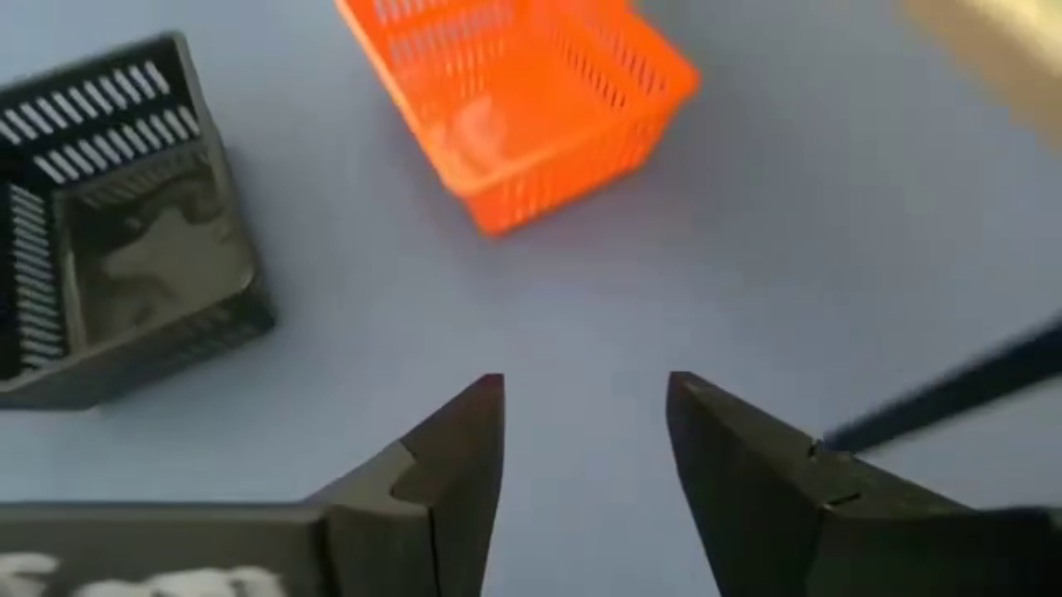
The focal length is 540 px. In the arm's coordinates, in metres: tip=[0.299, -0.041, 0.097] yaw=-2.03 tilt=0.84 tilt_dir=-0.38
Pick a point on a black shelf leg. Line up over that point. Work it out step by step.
Black shelf leg: pixel (946, 398)
Where the gripper would land: (583, 473)
Offset right in the picture ≈ 0.136 m
Offset up in the picture ≈ 0.026 m
Picture right, in the arm's axes = (cos(yaw), sin(yaw)) = (cos(-2.03), sin(-2.03)) = (-0.443, -0.896)
Picture up, in the arm's axes = (-sin(yaw), cos(yaw)) = (0.896, -0.443)
Move = offset right × picture right + offset up × picture up = 0.136 × (-0.443, -0.896) + 0.026 × (0.896, -0.443) = (-0.037, -0.133) m
Goal = tip + move = (0.299, -0.041) + (-0.037, -0.133) = (0.262, -0.174) m
Length of the move = √((-0.037)² + (-0.133)²) = 0.138 m
Already lined up (within 0.02 m)? 0.138 ≥ 0.02, so no
